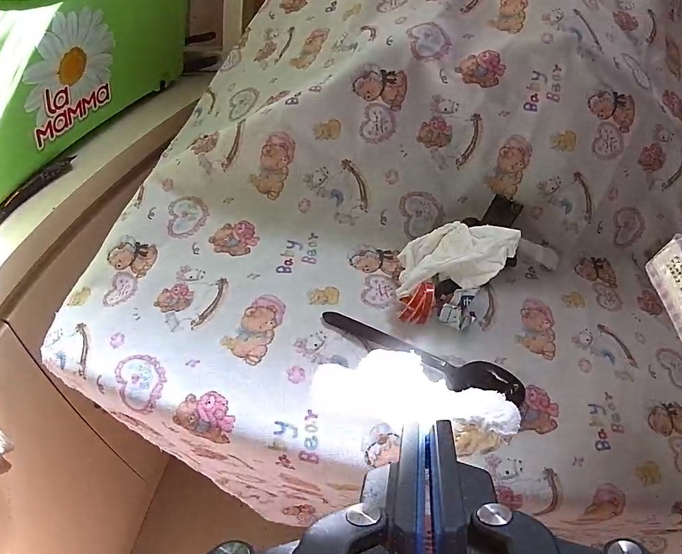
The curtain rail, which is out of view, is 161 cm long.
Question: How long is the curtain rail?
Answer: The curtain rail is 161 cm long.

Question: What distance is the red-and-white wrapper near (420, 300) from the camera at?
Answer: 225 millimetres.

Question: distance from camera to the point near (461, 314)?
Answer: 231 millimetres.

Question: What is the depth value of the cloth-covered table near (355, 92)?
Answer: 267 millimetres.

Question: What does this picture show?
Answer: A gripper reaches over a surface covered with a teddy-bear-patterned cloth, where a black spoon-like utensil, a crumpled white cloth and some small wrappers lie near a green box.

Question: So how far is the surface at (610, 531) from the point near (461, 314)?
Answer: 161 millimetres.

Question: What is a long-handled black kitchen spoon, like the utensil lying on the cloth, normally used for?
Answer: Stirring or serving food

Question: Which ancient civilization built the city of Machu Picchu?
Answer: Machu Picchu was built by the Inca civilization.

